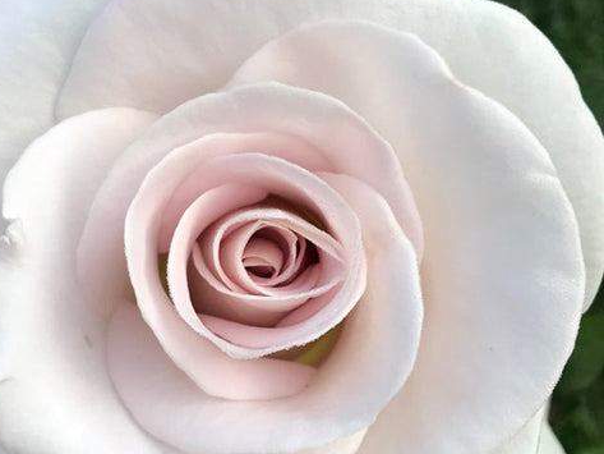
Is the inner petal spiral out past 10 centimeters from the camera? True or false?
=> True.
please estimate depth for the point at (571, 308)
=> 18.6 centimeters.
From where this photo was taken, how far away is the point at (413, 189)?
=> 19.9 centimeters.
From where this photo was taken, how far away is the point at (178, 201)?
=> 19.9 centimeters.
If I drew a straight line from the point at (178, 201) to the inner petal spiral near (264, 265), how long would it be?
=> 1.5 centimeters.
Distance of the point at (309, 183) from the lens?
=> 19.0 centimeters.
